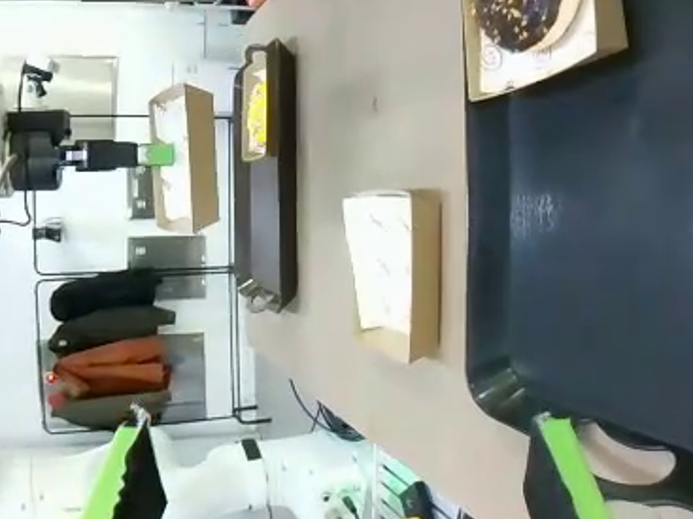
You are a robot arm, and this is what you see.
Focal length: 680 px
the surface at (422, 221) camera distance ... 0.57 m
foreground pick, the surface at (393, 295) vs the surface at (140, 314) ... The surface at (393, 295)
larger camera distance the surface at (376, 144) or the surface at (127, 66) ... The surface at (127, 66)
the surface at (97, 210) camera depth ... 3.93 m
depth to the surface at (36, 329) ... 3.81 m
